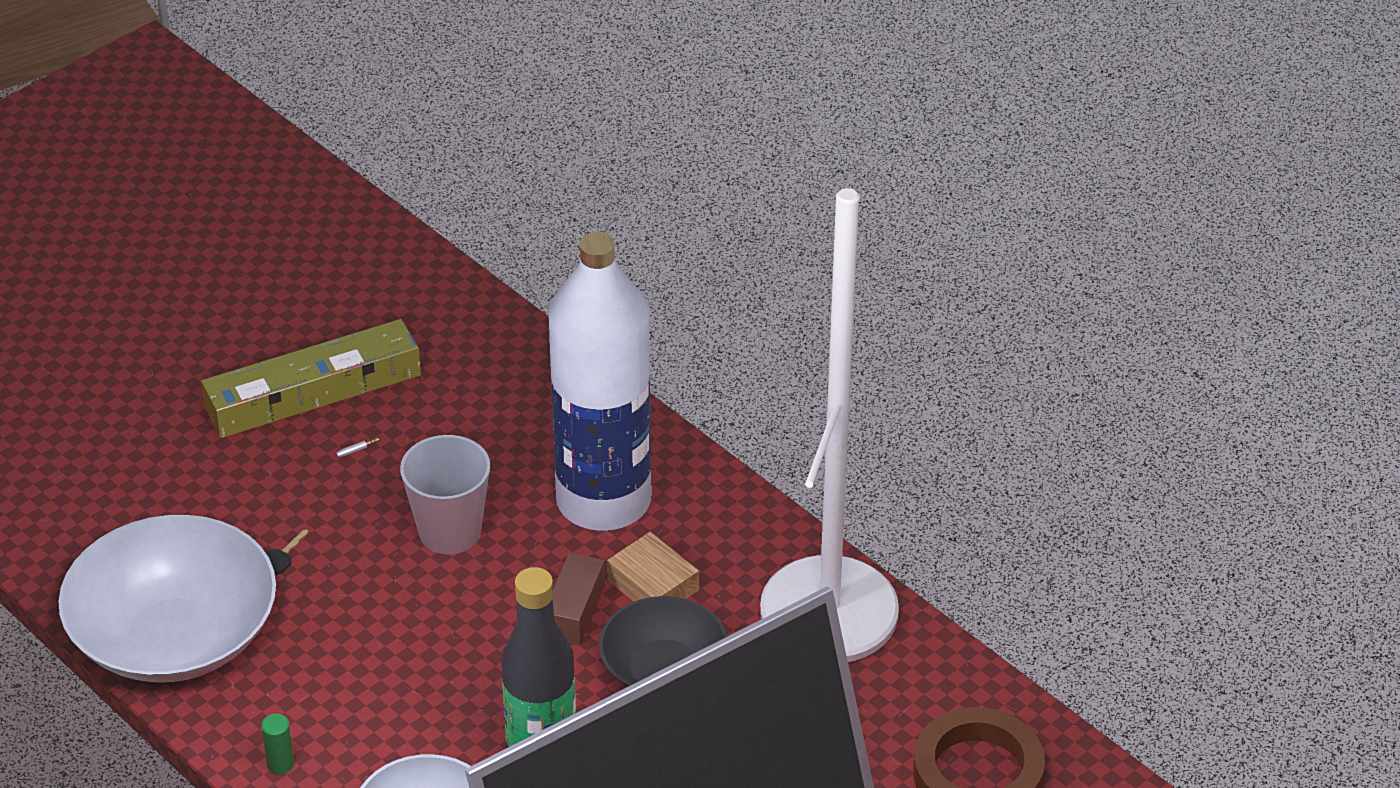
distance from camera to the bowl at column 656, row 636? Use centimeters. 289
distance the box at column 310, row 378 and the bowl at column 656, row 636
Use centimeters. 44
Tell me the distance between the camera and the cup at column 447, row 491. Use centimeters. 300
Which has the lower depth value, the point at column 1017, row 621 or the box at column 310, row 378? box at column 310, row 378
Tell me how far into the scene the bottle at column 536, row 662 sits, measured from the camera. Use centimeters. 267
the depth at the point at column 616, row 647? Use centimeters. 287
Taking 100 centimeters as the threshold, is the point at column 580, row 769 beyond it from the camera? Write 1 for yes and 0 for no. 1
